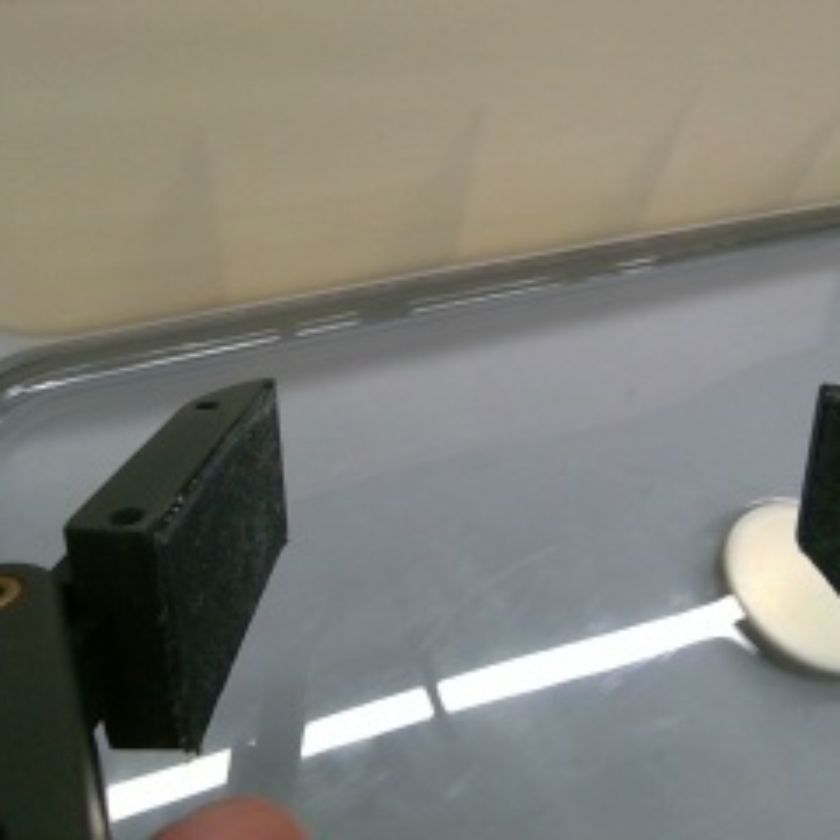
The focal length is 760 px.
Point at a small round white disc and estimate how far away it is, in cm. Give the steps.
Position in the image: (782, 596)
Edges: (745, 516), (836, 673)
Size in pixels = sqrt((836 - 745)^2 + (673 - 516)^2) = 181 px
Actual size: about 3.3 cm
Distance from the camera = focal length * actual size / size in pixels = 760 * 3.3 / 181 = 13.9 cm
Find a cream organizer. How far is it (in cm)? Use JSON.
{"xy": [397, 145], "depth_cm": 16.0}
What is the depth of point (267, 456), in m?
0.094
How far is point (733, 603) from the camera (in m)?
0.147
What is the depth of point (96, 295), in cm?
15.9
